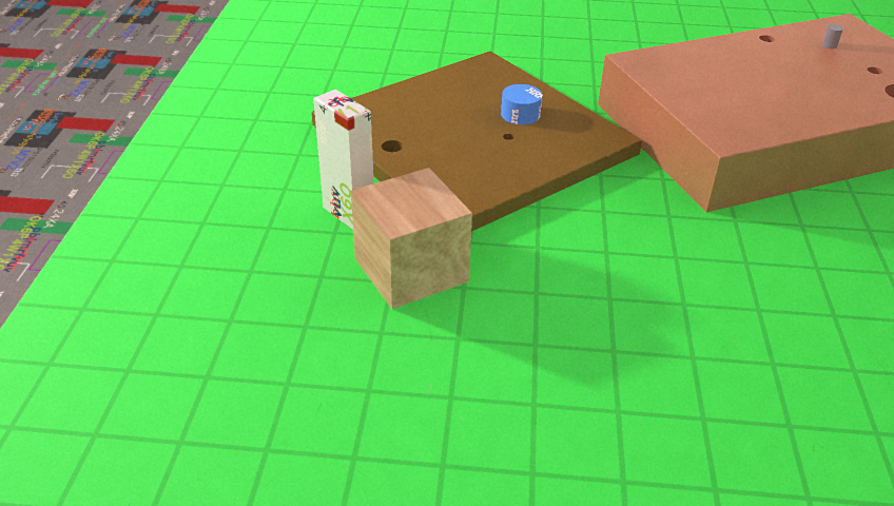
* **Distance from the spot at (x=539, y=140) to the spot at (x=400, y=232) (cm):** 14.4
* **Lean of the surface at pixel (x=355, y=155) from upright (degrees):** 0
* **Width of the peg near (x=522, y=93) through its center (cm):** 2.3
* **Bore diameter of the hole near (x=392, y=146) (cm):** 1.2
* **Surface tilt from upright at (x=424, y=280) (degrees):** 0
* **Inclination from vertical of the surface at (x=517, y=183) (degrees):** 90
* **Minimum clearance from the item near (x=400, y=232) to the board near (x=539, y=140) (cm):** 0.6
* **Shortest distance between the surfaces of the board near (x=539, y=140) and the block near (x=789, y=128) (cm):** 0.4
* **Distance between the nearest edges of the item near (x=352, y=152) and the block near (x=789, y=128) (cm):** 16.2
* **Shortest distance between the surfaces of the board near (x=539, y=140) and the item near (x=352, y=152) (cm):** 2.1
